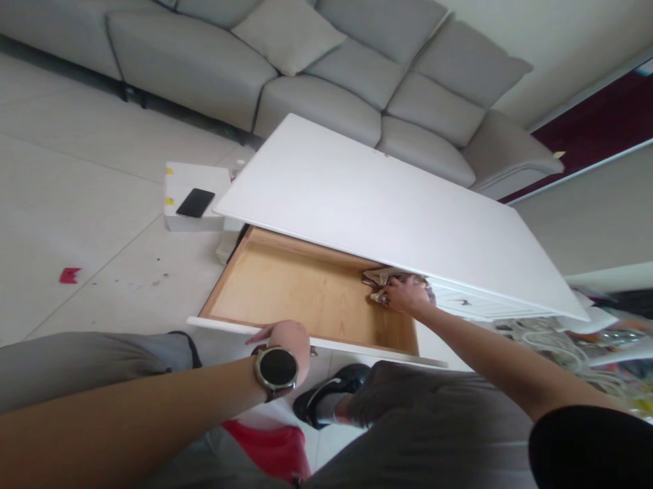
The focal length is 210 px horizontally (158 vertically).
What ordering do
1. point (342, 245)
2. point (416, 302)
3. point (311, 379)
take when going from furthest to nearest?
point (311, 379), point (342, 245), point (416, 302)

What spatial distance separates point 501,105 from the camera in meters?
1.343

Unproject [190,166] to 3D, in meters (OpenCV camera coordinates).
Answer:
(-0.526, -0.396, 0.769)

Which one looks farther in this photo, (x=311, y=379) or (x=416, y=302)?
(x=311, y=379)

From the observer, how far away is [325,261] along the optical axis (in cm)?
61.3

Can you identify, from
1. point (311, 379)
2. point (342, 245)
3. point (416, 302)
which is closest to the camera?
point (416, 302)

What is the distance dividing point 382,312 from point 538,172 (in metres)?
1.201

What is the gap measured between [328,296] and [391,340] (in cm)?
23.7

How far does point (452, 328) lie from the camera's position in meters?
0.373

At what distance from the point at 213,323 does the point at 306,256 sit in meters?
0.335

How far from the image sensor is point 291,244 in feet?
1.916

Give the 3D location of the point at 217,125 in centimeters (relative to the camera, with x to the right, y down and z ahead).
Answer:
(-59.1, -85.4, 110.3)

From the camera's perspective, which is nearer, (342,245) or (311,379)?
(342,245)

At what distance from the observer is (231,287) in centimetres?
49.0

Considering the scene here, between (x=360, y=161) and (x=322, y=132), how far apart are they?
0.198 metres

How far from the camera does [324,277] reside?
2.008 feet

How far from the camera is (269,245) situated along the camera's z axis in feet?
1.857

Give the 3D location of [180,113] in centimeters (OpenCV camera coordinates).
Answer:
(-75.5, -89.2, 102.8)

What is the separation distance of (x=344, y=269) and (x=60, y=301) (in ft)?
2.613

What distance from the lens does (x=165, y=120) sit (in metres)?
0.977

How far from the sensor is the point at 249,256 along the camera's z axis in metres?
0.541

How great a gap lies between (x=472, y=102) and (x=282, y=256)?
169.3cm
